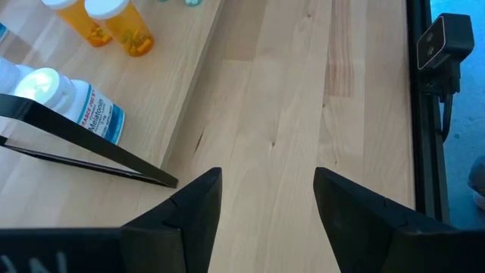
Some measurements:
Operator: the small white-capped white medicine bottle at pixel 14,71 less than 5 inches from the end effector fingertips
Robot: no
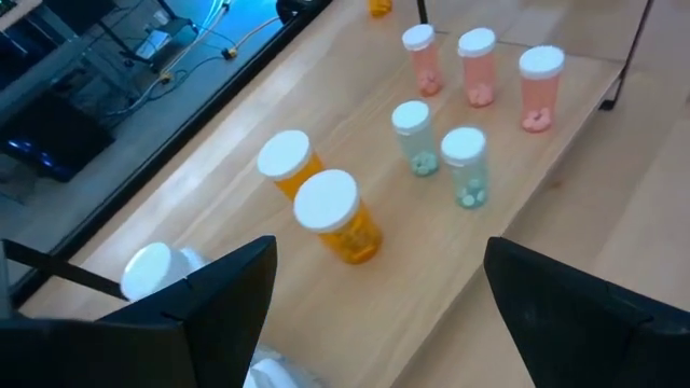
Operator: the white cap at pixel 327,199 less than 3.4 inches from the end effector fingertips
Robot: no
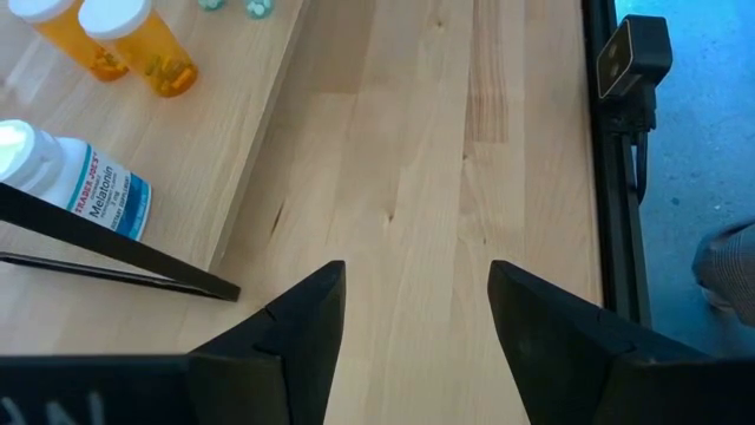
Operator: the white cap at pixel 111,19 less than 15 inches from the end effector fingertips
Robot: yes
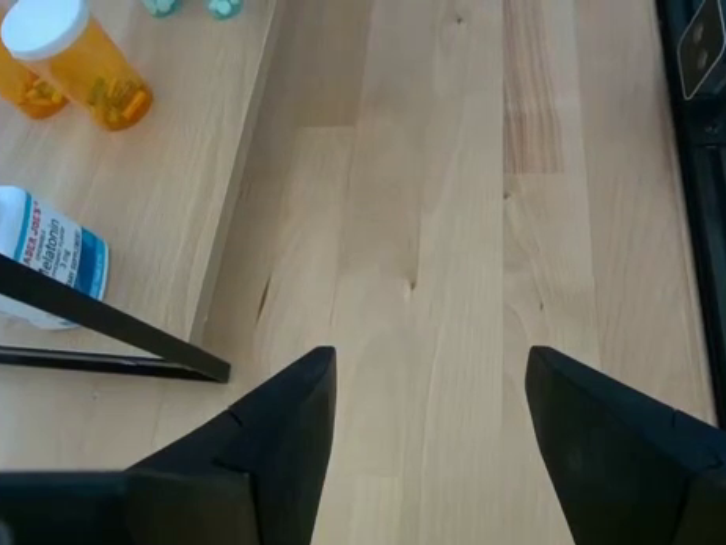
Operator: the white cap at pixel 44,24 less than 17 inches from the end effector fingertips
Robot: yes
